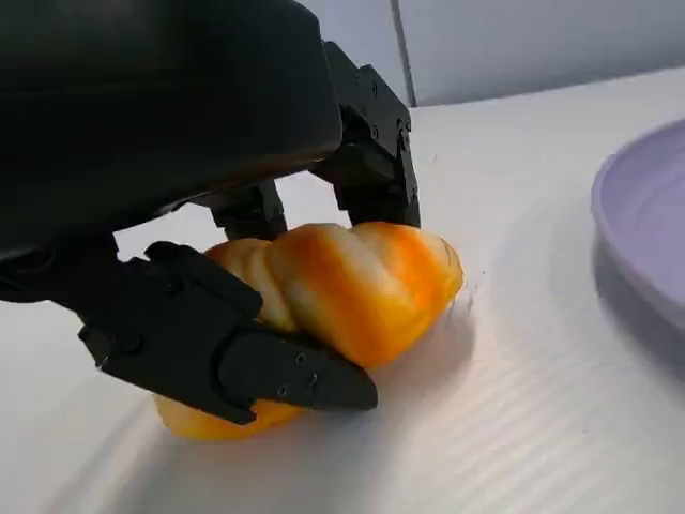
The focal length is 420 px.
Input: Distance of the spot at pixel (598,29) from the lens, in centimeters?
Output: 35.7cm
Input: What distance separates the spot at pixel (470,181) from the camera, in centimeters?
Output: 25.8cm
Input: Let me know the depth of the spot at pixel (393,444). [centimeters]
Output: 11.8cm
